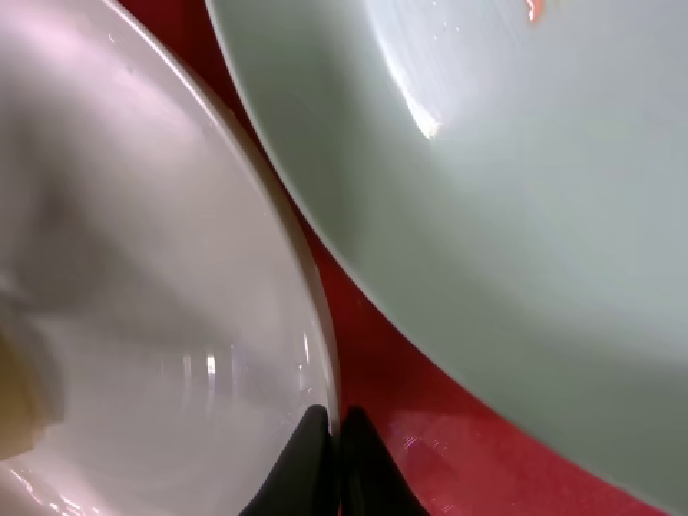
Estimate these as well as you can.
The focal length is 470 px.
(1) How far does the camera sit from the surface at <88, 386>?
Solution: approx. 132 mm
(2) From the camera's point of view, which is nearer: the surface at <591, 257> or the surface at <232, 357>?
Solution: the surface at <591, 257>
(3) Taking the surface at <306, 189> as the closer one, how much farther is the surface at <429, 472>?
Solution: approx. 26 mm
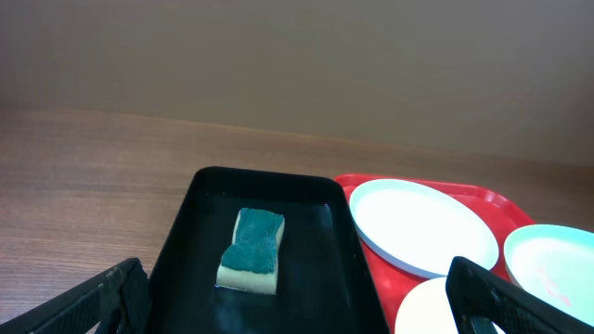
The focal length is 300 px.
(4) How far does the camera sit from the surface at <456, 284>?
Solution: approx. 90 mm
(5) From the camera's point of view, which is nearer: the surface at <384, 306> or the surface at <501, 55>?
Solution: the surface at <384, 306>
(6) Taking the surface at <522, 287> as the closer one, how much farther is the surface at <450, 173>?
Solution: approx. 255 mm
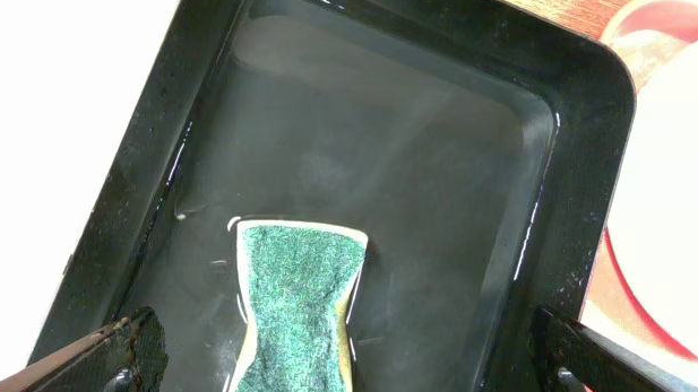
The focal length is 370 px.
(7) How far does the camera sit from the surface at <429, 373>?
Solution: approx. 175 mm
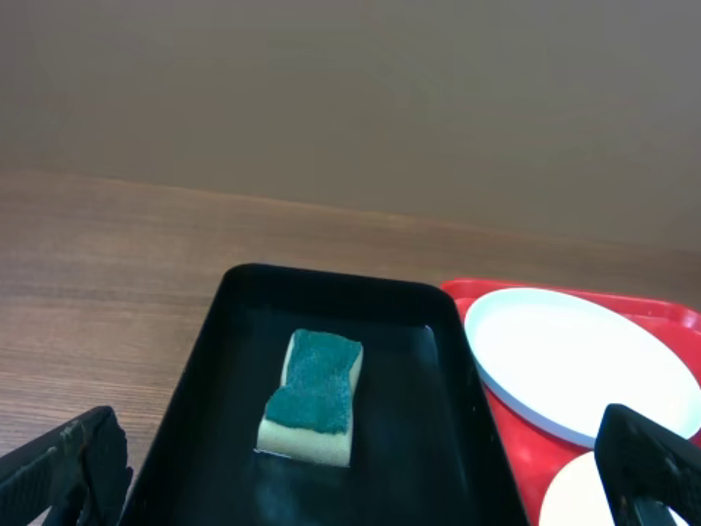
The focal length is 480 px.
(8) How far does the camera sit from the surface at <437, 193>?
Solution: approx. 620 mm
